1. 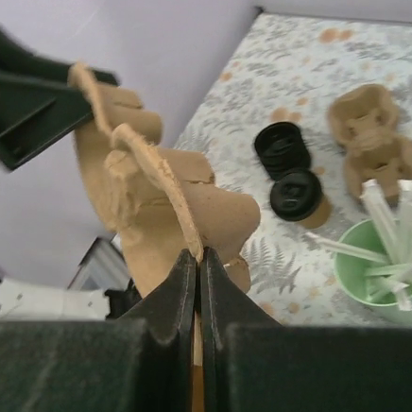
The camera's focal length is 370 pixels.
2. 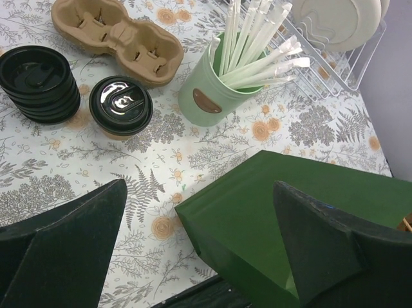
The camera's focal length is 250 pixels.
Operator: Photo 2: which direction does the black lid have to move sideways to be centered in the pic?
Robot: right
